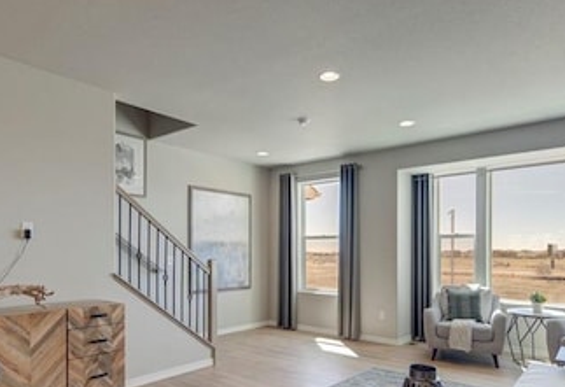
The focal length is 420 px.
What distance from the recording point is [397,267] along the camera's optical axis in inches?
218

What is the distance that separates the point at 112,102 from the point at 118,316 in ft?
6.29

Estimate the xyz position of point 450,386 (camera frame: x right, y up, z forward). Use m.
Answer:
(1.60, -1.84, 3.62)

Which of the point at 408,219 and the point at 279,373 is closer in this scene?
the point at 279,373

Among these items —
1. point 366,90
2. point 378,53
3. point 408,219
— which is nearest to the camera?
point 378,53

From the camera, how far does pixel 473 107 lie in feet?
13.7

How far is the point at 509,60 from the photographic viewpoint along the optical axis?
3.20 m

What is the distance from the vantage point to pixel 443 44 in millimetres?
2999

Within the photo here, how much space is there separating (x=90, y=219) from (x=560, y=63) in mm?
3948

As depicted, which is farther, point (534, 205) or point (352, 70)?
point (534, 205)

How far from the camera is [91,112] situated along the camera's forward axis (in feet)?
12.6

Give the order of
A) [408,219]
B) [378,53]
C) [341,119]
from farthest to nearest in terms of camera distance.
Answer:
[408,219] → [341,119] → [378,53]

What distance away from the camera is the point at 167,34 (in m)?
2.99

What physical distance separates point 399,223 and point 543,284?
1.89 metres

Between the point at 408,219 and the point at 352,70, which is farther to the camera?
the point at 408,219

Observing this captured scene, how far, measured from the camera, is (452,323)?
4528mm

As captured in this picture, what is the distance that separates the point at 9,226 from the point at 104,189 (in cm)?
81

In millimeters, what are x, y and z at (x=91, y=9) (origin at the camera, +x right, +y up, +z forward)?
(-1110, 1029, 2737)

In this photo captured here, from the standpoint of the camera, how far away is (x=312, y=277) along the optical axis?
22.1 feet

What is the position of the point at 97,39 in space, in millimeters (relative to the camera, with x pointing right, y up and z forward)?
(-1232, 977, 3084)

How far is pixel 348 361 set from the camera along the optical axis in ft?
14.9

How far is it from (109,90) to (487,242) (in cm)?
465

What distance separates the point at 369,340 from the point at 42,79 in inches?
189
